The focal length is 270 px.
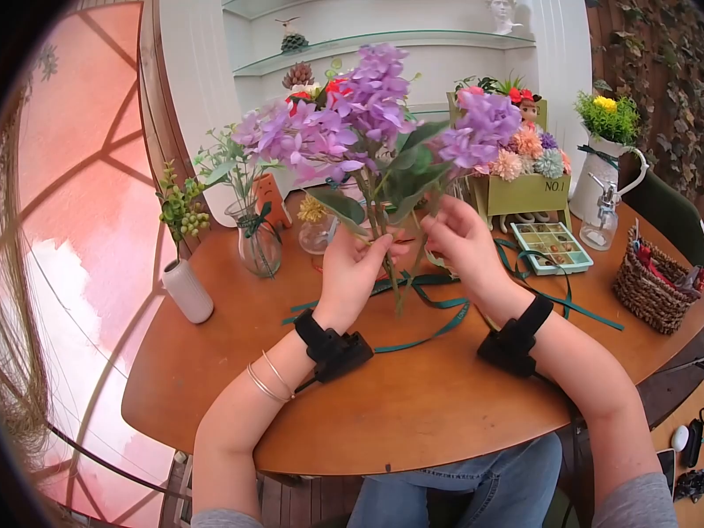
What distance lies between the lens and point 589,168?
389mm

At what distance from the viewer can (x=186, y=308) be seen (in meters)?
0.378

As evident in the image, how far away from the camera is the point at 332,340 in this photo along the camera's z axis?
9.66 inches

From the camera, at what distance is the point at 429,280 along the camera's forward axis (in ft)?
1.326

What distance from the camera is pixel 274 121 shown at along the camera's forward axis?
196mm

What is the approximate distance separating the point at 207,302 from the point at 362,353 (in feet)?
0.957

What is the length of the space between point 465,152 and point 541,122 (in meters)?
0.384

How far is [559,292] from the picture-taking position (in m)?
0.323

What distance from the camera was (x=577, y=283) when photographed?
32.6cm

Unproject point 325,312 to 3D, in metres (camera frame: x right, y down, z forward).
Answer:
(-0.025, 0.045, 0.248)

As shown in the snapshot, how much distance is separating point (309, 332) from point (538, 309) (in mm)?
217

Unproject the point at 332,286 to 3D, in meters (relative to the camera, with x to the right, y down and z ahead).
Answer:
(-0.018, 0.021, 0.253)

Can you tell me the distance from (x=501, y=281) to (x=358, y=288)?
13.4 centimetres

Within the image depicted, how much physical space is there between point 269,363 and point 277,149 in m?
0.191

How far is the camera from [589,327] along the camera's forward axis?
257 mm

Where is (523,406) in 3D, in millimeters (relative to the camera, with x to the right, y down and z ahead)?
(182, 156, 219)

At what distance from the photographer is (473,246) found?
23.6 cm

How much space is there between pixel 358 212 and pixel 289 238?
14.94 inches
